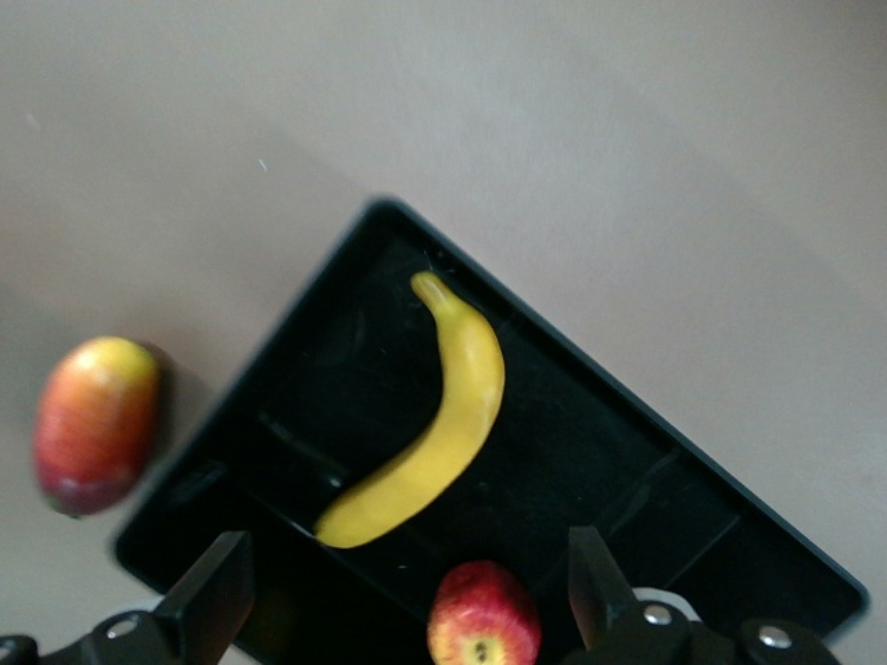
Query: The red-yellow fruit — how long is it? [inches] A rough figure will do.
Result: approx. 5 inches
Query: Tell me the distance from the viewpoint to the apple. [inches] A rough figure will do.
Result: approx. 13 inches
Query: From the red-yellow fruit at pixel column 94, row 423, how far is the apple at pixel column 480, row 619? [inches] A rough figure will do.
Result: approx. 10 inches
